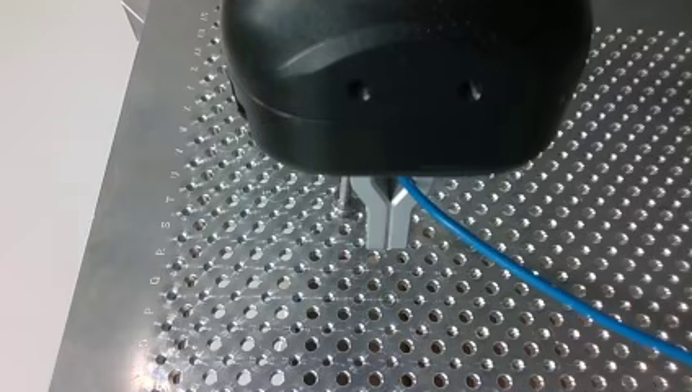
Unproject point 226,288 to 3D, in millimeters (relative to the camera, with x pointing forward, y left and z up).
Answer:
(325, 82, -50)

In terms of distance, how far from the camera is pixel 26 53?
1.367 feet

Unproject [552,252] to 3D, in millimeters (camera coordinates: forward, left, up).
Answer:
(352, -142, -29)

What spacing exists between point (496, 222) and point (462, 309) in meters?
0.074

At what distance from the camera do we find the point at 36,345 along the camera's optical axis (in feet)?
1.021

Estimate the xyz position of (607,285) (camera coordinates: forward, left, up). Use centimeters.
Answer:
(34.4, -17.7, -5.1)

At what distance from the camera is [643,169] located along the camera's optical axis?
15.33 inches

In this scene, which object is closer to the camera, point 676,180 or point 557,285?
point 557,285

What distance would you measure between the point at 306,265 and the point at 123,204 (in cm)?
13.5

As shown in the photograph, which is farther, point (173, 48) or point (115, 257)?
point (173, 48)

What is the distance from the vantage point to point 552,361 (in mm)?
318

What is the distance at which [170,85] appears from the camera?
0.396 metres

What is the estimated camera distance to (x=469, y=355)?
317 mm

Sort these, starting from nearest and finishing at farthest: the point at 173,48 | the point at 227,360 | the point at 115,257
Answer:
the point at 227,360 < the point at 115,257 < the point at 173,48

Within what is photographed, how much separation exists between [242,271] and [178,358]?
65 millimetres

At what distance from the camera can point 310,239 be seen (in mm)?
345

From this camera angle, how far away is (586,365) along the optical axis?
31.8cm

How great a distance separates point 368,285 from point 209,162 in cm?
14.8

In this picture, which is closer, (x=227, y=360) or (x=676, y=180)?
(x=227, y=360)

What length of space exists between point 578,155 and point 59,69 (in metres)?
0.425

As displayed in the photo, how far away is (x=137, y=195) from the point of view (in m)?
0.351

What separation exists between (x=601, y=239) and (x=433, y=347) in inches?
5.87

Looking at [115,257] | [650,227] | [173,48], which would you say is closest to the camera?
[115,257]
